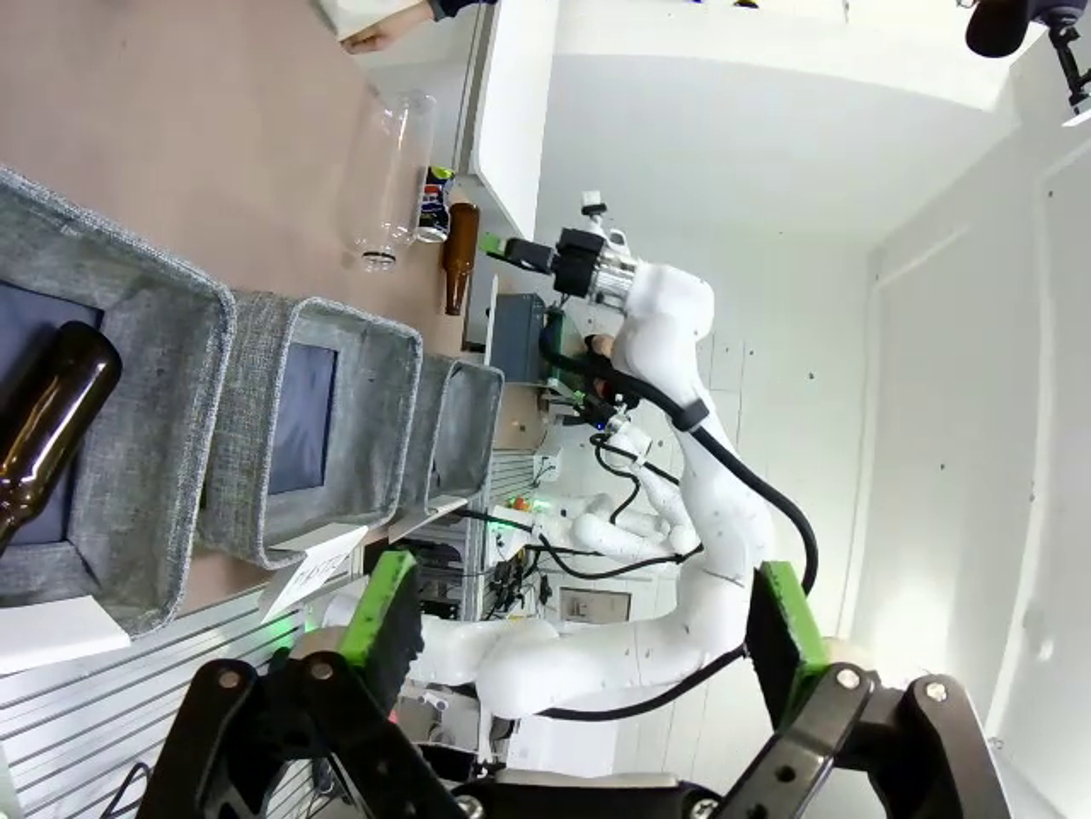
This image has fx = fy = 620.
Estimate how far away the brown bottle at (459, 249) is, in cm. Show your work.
Real size ≈ 19.8 cm
Edges: (449, 314), (467, 203)
Size in pixels = sqrt((467 - 449)^2 + (314 - 203)^2) = 112 px
Distance = focal length * real size / size in pixels = 620 * 19.8 / 112 = 109.6 cm
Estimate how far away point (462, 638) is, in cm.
96.6
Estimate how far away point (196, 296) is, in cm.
33.8
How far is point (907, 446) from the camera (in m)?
2.920
